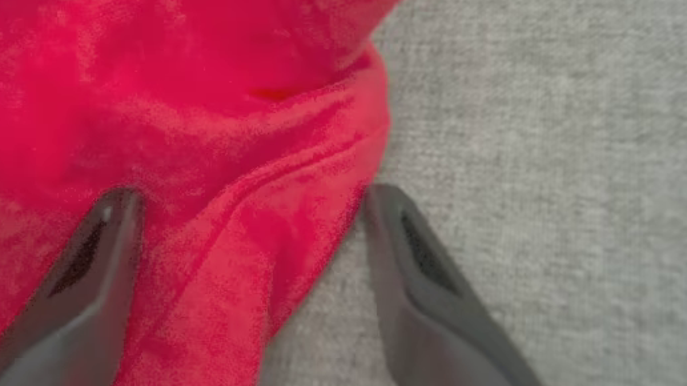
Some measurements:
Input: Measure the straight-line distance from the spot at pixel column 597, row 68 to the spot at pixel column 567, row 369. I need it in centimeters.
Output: 5.6 cm
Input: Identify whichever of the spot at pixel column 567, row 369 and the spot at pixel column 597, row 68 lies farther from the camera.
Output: The spot at pixel column 597, row 68
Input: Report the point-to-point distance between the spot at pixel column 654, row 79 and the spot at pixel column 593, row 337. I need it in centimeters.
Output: 5.0 cm
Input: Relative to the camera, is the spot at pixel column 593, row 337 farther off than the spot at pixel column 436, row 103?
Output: No
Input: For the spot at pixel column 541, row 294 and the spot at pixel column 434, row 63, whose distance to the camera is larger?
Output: The spot at pixel column 434, row 63
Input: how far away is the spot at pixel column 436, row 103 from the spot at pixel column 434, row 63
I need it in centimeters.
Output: 1.0 cm
